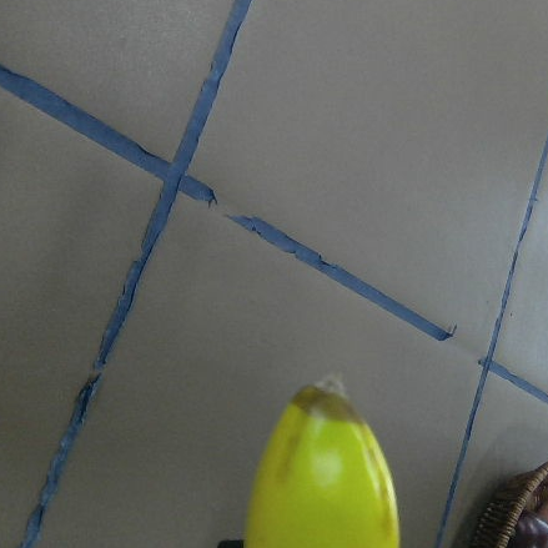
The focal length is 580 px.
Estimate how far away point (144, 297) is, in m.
0.30
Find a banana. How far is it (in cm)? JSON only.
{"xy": [323, 504], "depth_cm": 13.5}
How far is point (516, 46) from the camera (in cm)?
54.0
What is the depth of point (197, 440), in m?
0.33
